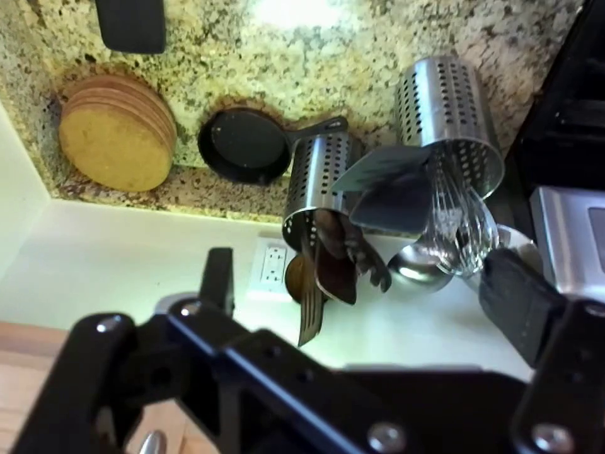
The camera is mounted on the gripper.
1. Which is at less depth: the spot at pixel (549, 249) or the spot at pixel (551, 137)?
The spot at pixel (549, 249) is nearer the lens.
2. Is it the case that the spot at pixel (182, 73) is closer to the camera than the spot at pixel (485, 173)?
no
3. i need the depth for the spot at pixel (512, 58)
Close to 24.9 inches.
